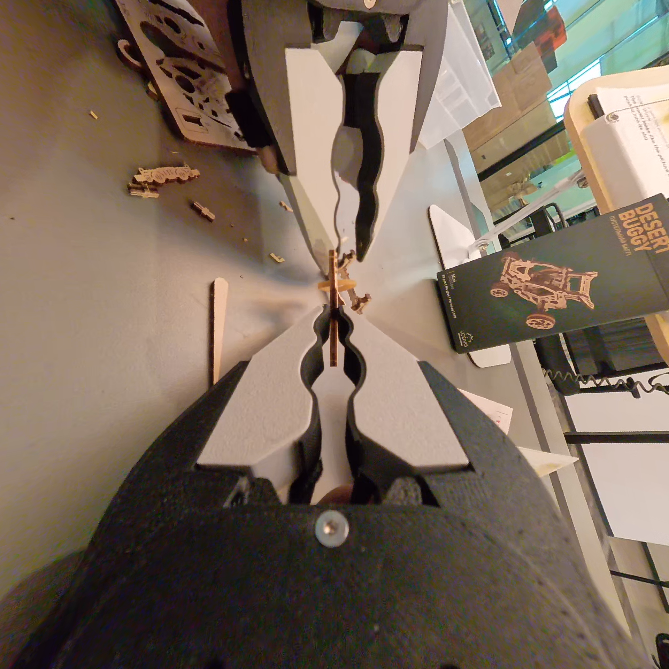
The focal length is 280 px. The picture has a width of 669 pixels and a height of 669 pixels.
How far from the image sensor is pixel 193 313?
0.419ft

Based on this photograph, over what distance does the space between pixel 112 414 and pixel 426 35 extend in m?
0.204

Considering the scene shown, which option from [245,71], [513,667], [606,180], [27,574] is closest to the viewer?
[513,667]

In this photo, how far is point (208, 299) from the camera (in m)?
0.135

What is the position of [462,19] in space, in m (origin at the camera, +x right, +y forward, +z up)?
(0.195, 0.427, 0.478)

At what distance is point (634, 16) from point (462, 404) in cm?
698.0

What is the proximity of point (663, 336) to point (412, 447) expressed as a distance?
32.2 centimetres

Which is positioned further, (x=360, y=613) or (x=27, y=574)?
(x=27, y=574)

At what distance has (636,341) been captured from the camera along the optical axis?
158.7 centimetres

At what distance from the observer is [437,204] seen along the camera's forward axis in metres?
0.410

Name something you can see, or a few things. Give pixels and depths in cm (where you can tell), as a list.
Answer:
- yellow rubber band (347, 283)
- punched plywood sheet (181, 72): 15.6 cm
- assembly (361, 303): 18.8 cm

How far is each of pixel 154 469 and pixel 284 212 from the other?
6.55 inches

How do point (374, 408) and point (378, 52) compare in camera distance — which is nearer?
point (374, 408)

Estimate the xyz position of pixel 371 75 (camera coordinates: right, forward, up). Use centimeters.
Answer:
(1.7, 12.9, 11.9)

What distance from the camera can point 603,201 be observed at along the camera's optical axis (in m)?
0.279

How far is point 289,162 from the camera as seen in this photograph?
12.2cm

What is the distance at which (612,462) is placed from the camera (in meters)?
3.434

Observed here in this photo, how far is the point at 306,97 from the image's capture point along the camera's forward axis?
4.43 inches
